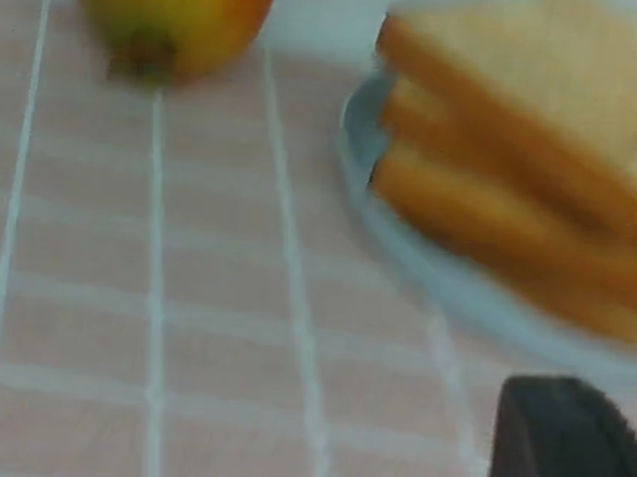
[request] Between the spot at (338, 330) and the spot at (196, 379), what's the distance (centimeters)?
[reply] Approximately 5.9 centimeters.
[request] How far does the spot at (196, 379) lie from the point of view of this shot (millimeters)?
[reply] Roughly 385 millimeters.
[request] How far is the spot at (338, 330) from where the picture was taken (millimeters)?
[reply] Roughly 426 millimeters from the viewpoint.
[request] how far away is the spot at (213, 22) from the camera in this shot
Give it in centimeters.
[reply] Looks like 48.6 centimeters.
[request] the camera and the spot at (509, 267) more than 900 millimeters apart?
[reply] no
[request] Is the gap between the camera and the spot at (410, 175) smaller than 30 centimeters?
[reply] no
